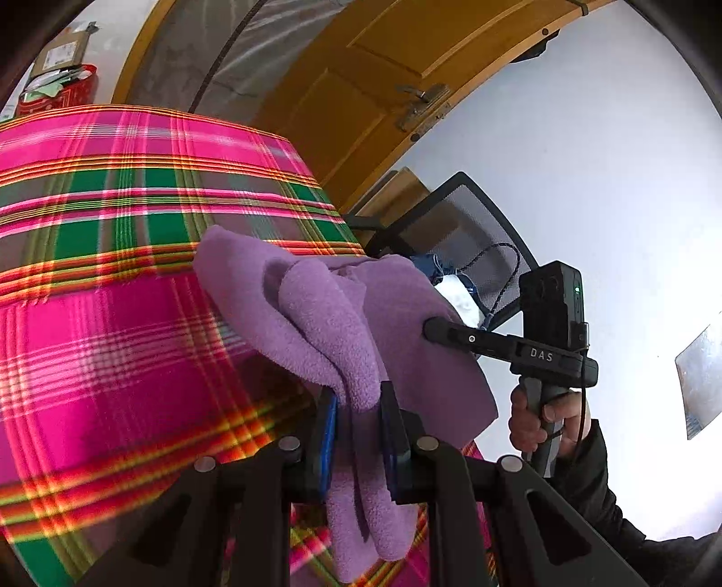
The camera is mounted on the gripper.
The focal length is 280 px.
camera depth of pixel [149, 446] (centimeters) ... 10.8
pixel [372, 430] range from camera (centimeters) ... 11.3
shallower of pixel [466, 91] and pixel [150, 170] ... pixel [150, 170]
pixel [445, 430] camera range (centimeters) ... 20.0
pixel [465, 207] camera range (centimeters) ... 71.7
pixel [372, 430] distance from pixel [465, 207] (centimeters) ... 77.0
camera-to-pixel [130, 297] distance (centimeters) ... 14.0
